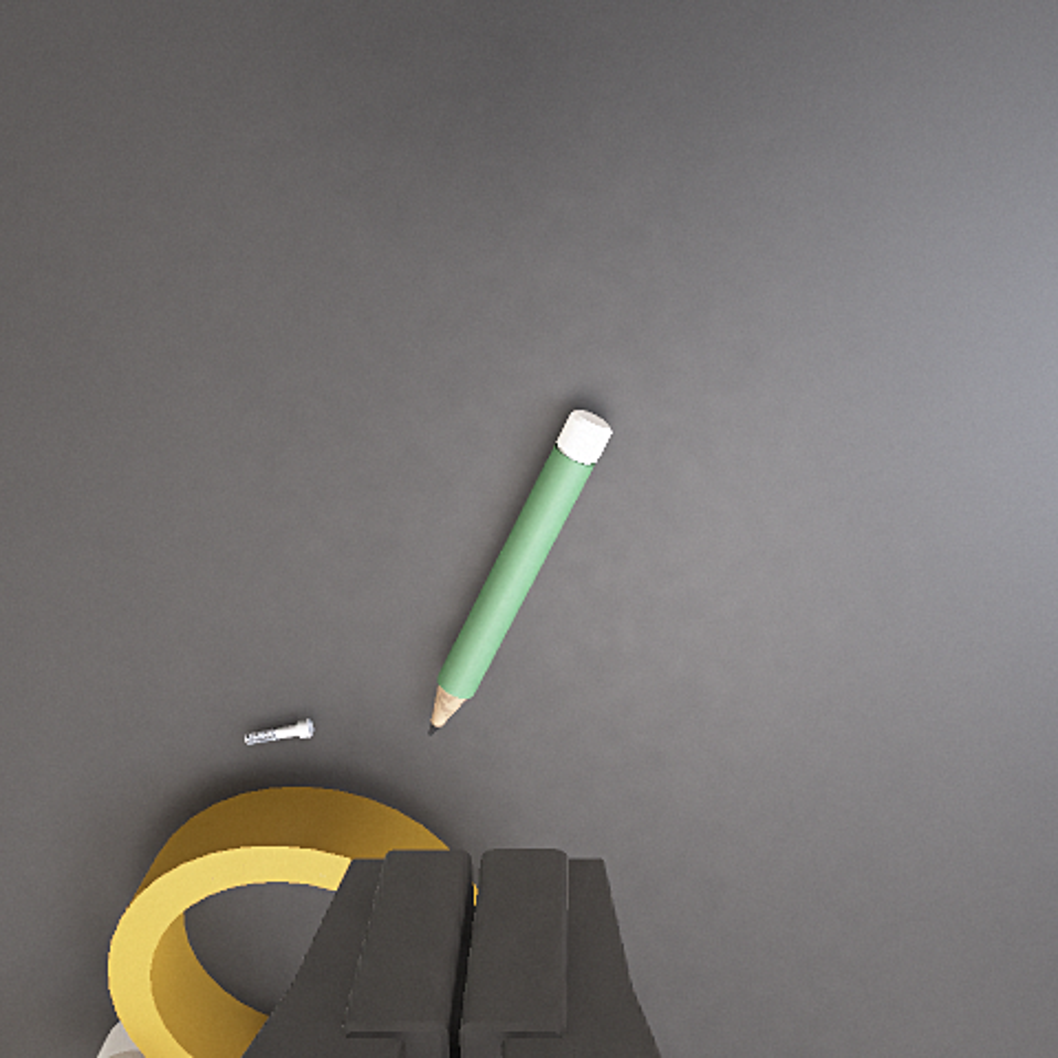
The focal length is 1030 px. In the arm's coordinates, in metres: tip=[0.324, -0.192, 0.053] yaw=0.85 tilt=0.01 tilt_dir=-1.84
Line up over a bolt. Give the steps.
Bolt: at (283, 732)
Going straight down, the gripper lands at: (541, 454)
Error right in the picture ≈ -0.067 m
Error up in the picture ≈ -0.074 m
Picture right, in the arm's axes = (cos(yaw), sin(yaw)) = (cos(0.85), sin(0.85)) = (0.660, 0.751)
Picture up, in the arm's axes = (-sin(yaw), cos(yaw)) = (-0.751, 0.660)
Move = error right × picture right + error up × picture up = -0.067 × (0.660, 0.751) + (-0.074) × (-0.751, 0.660) = (0.011, -0.099) m
New position = tip + move = (0.324, -0.192) + (0.011, -0.099) = (0.335, -0.291) m
Length of the move = √(0.011² + (-0.099)²) = 0.100 m
Lined up to begin with (within 0.02 m)? 0.100 ≥ 0.02, so no
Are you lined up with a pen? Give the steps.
Pen: at (519, 560)
Going straight down, the gripper lands at: (541, 454)
Error right in the picture ≈ -0.004 m
Error up in the picture ≈ -0.022 m
Picture right, in the arm's axes = (cos(yaw), sin(yaw)) = (cos(0.85), sin(0.85)) = (0.660, 0.751)
Picture up, in the arm's axes = (-sin(yaw), cos(yaw)) = (-0.751, 0.660)
Move = error right × picture right + error up × picture up = -0.004 × (0.660, 0.751) + (-0.022) × (-0.751, 0.660) = (0.014, -0.018) m
New position = tip + move = (0.324, -0.192) + (0.014, -0.018) = (0.338, -0.210) m
Length of the move = √(0.014² + (-0.018)²) = 0.023 m
Lined up (within 0.02 m)? 0.023 ≥ 0.02, so no
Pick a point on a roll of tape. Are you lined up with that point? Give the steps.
Roll of tape: at (219, 858)
Going straight down, the gripper lands at: (541, 454)
Error right in the picture ≈ -0.081 m
Error up in the picture ≈ -0.098 m
Picture right, in the arm's axes = (cos(yaw), sin(yaw)) = (cos(0.85), sin(0.85)) = (0.660, 0.751)
Picture up, in the arm's axes = (-sin(yaw), cos(yaw)) = (-0.751, 0.660)
Move = error right × picture right + error up × picture up = -0.081 × (0.660, 0.751) + (-0.098) × (-0.751, 0.660) = (0.020, -0.126) m
New position = tip + move = (0.324, -0.192) + (0.020, -0.126) = (0.344, -0.318) m
Length of the move = √(0.020² + (-0.126)²) = 0.128 m
Lined up (within 0.02 m)? 0.128 ≥ 0.02, so no
